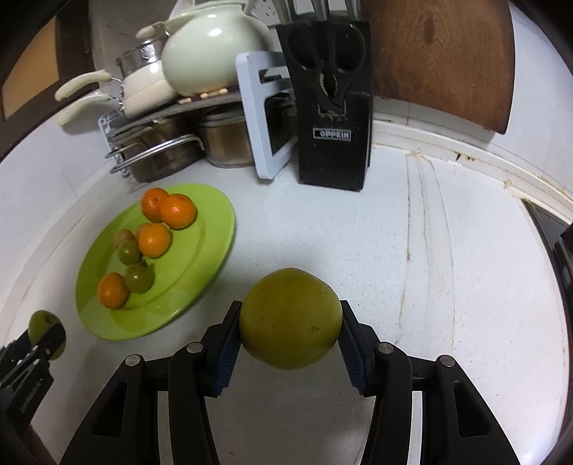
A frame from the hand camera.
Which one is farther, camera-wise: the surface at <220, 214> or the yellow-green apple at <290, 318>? The surface at <220, 214>
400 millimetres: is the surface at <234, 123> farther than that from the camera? No
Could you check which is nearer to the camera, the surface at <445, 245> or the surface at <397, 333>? The surface at <397, 333>
